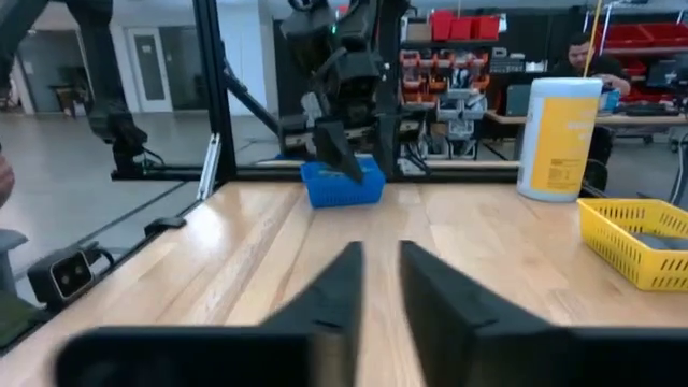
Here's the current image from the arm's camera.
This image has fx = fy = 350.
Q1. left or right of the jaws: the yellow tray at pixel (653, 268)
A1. right

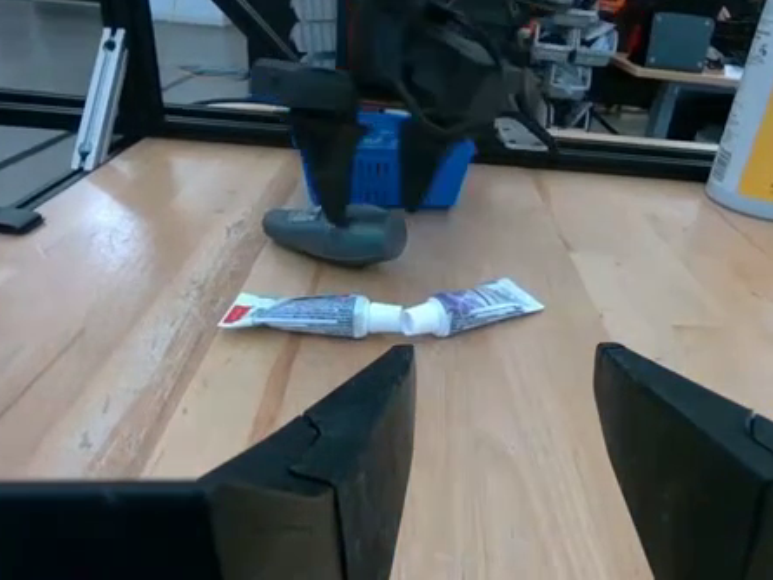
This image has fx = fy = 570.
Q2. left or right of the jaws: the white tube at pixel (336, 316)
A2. left

